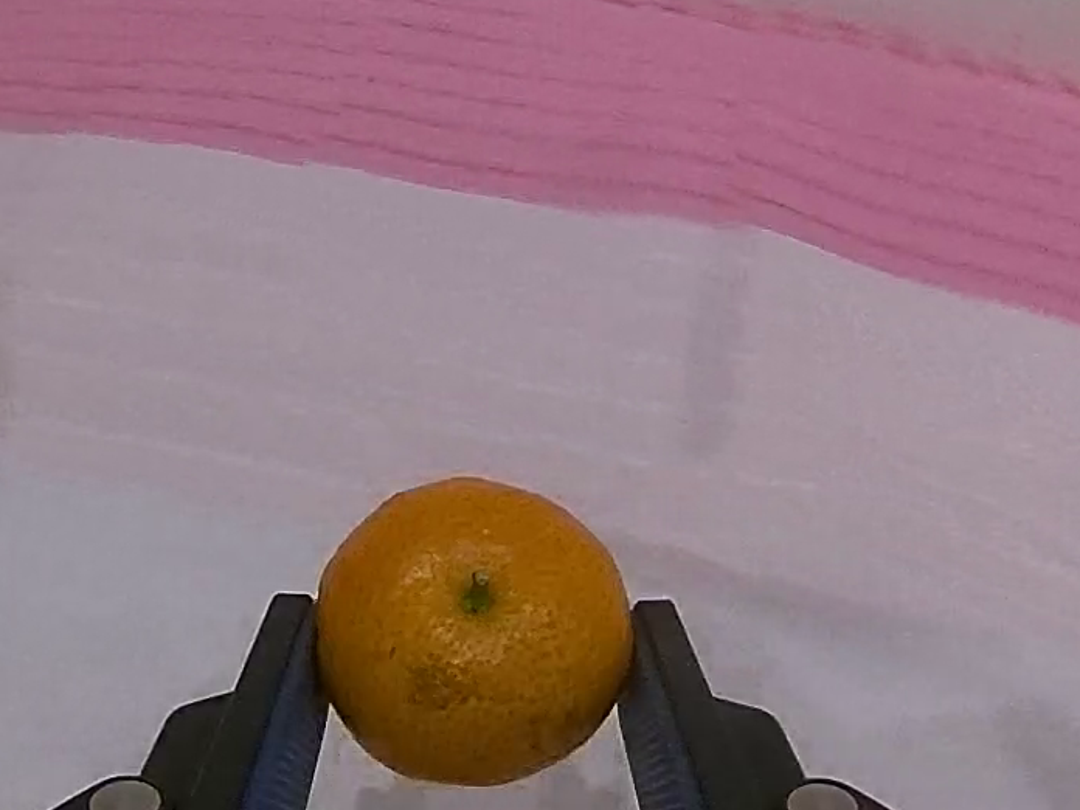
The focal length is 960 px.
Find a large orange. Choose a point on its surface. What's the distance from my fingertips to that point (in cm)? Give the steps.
Where the fingertips would meet: pixel (471, 641), depth ~ 12.9 cm
Large orange: pixel (467, 610), depth ~ 9.9 cm
Ahead = object depth - fingertip depth = 9.9 - 12.9 = -3.0 cm
Right of the fingertips ~ -0.1 cm
Down from the fingertips ~ -1.2 cm
Straight-line distance = sqrt(ahead**2 + right**2 + down**2) = sqrt((-3.0)**2 + (-0.1)**2 + (-1.2)**2) = 3.2 cm
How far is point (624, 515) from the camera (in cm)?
22.4
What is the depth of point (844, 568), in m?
0.21
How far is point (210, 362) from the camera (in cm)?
25.9
